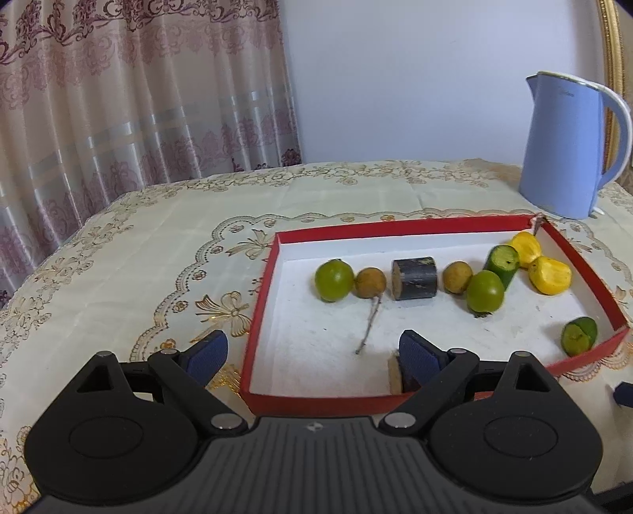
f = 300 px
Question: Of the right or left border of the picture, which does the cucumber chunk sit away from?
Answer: left

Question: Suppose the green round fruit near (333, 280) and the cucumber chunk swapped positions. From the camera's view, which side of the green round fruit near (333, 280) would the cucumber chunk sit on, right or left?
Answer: left

